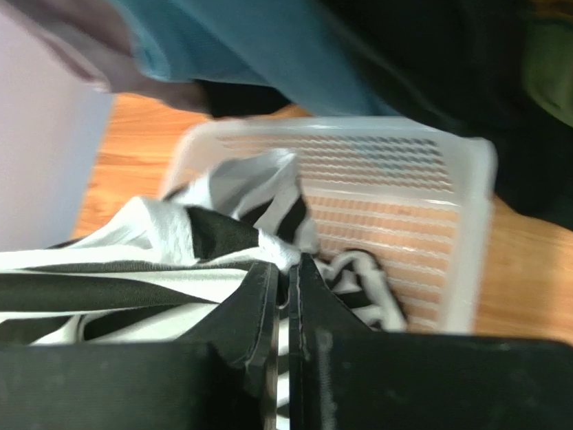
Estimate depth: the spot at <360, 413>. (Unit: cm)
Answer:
3.1
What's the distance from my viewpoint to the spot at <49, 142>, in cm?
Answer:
79.7
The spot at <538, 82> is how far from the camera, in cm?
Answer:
32.1
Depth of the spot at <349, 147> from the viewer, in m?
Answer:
0.421
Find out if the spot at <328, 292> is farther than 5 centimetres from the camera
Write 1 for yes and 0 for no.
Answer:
1
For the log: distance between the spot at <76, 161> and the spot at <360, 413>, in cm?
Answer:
91.0
